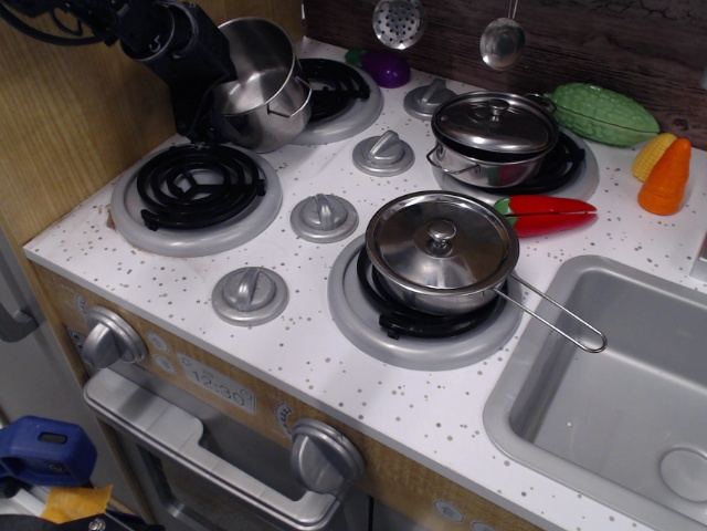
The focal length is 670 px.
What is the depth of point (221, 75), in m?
0.468
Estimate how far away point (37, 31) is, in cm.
32.9
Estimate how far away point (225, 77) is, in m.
0.473
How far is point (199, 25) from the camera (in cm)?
43.8
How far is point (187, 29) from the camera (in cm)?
44.0
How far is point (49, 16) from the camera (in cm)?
32.6
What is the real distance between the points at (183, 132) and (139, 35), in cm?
7.6
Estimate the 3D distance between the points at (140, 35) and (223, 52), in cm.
6.4
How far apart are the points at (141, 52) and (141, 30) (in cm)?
1.7
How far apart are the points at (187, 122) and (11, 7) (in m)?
0.166
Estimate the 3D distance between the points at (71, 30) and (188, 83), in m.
0.124
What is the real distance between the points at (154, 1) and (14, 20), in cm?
12.0
